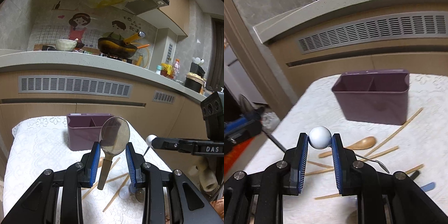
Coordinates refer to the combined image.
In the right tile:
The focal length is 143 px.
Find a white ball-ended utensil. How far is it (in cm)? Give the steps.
Location: (320, 137)
Edges: (319, 126), (321, 149)
Size in pixels = √((321 − 319)² + (149 − 126)²) = 23 px
Real size ≈ 2.0 cm
Depth = focal length × real size / size in pixels = 143 × 2.0 / 23 = 12.4 cm
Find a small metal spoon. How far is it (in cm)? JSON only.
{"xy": [380, 163], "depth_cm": 26.0}
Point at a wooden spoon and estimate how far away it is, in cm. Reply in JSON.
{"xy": [363, 143], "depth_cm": 30.4}
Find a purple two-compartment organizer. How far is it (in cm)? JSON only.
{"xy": [373, 105], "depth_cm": 31.1}
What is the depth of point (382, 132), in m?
0.321
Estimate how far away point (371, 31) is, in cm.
39.3
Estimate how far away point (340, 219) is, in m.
0.196
